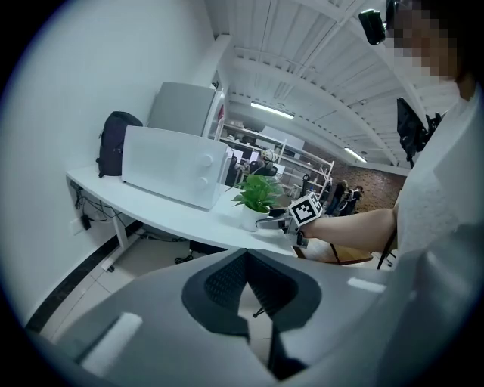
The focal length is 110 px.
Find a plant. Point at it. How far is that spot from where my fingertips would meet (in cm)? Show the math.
Where the fingertips would meet: pixel (253, 246), depth: about 11.0 cm
Plant: pixel (261, 191), depth: about 35.5 cm
Ahead = object depth - fingertip depth = 35.5 - 11.0 = 24.5 cm
Right of the fingertips: about 4.2 cm
Down from the fingertips: about -5.9 cm
Straight-line distance = sqrt(ahead^2 + right^2 + down^2) = sqrt(24.5^2 + 4.2^2 + (-5.9)^2) = 25.5 cm
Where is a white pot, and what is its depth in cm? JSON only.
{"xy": [251, 217], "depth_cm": 36.6}
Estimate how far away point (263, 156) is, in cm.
187.0
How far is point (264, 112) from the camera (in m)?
3.34
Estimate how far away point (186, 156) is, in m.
0.35
